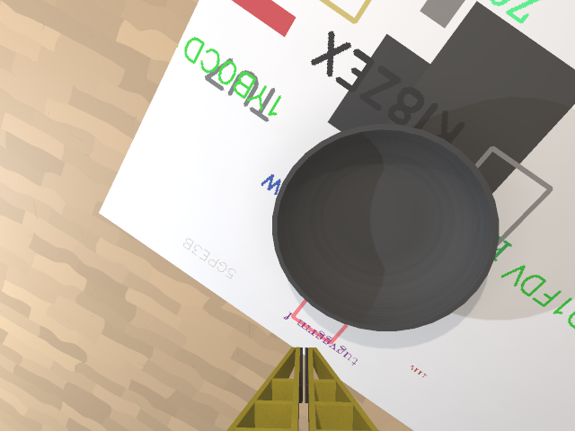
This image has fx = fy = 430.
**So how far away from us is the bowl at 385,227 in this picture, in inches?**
10.6 inches

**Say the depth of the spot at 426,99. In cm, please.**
24.4 centimeters

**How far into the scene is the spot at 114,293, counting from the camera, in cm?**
33.9 centimeters

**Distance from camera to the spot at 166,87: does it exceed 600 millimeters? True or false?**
False

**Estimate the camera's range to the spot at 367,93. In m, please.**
0.250 meters

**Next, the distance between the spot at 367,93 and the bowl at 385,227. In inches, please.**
3.2 inches

